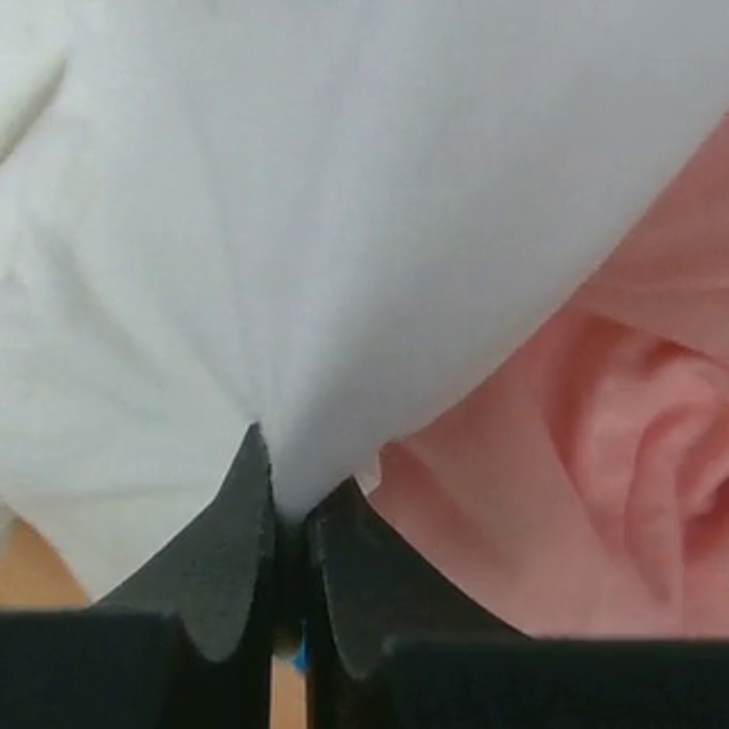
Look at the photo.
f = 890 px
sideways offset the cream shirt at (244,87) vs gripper 0.9 cm left
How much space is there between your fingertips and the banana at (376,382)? no banana visible
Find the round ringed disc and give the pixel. no round ringed disc in view
